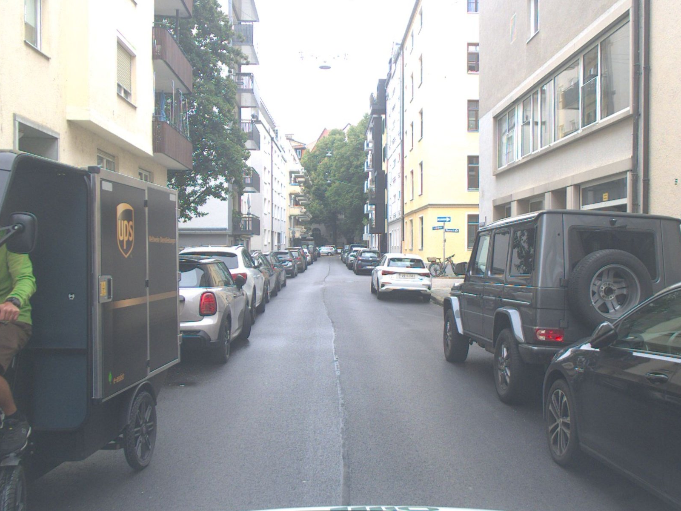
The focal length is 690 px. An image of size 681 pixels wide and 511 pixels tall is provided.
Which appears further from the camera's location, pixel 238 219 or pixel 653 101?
pixel 238 219

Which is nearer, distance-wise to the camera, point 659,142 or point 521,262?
point 521,262

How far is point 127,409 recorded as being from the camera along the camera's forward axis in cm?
461

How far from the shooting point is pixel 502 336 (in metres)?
7.75

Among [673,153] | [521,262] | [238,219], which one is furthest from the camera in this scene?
[238,219]

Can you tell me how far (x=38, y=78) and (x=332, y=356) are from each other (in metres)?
8.40

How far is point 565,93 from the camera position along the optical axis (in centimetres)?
1765

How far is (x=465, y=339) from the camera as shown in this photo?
9833 millimetres

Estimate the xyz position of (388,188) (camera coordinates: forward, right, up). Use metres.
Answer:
(65.56, 4.63, 6.05)

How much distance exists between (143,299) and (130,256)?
1.18ft

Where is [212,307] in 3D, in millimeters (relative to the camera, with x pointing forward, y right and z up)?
(9278, -1721, -665)

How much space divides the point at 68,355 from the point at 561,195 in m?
15.4

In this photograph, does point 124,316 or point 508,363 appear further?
point 508,363

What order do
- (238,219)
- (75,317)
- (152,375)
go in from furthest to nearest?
(238,219), (152,375), (75,317)

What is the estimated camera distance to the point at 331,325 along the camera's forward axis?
563 inches

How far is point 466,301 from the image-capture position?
32.3 ft

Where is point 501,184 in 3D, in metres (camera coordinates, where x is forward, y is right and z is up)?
(23.09, 5.42, 2.29)

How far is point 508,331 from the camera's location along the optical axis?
24.0 ft

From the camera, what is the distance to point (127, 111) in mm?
18260

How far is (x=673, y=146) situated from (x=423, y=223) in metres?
32.7

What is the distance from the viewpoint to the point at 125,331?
4440mm

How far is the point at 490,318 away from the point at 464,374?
900 millimetres

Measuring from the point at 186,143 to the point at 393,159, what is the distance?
3839 cm
